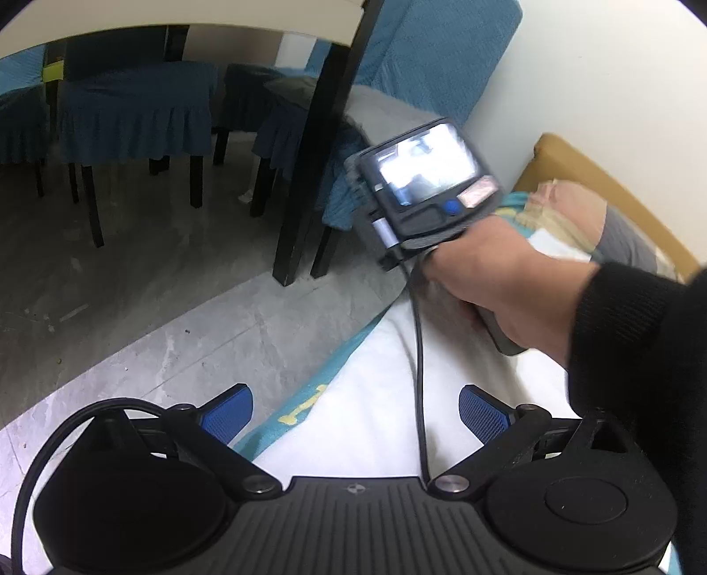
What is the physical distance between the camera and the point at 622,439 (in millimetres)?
62

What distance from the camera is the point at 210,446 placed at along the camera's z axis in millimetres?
70

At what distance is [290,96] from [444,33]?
0.574m

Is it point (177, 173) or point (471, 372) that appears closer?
point (471, 372)

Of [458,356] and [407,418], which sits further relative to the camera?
[458,356]

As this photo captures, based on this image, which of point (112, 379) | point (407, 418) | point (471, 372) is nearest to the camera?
point (407, 418)

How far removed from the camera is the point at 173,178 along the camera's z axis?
111.1 cm

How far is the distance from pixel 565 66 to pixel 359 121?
801 millimetres

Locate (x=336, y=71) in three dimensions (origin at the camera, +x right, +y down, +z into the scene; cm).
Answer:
(-3.5, -42.5, 54.6)

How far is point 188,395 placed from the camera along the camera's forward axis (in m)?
0.595

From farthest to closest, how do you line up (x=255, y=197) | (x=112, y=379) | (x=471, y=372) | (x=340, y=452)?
(x=255, y=197), (x=112, y=379), (x=471, y=372), (x=340, y=452)

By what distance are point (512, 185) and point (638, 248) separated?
1.865 feet

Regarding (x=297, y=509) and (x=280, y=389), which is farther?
(x=280, y=389)

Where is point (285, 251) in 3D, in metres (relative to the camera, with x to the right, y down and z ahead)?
(-0.174, -0.093, 0.828)

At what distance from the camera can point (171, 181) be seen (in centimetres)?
109.3

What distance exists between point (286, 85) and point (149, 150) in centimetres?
40.9

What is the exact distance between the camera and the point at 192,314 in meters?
0.735

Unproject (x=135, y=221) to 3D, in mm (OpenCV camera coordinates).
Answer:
(-717, -228, 893)

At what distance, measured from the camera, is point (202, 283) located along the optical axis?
80.7 cm

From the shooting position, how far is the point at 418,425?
8.51 inches

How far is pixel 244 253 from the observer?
3.054 feet

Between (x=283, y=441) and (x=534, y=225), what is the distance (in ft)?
1.954

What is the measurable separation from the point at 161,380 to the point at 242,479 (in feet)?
2.231
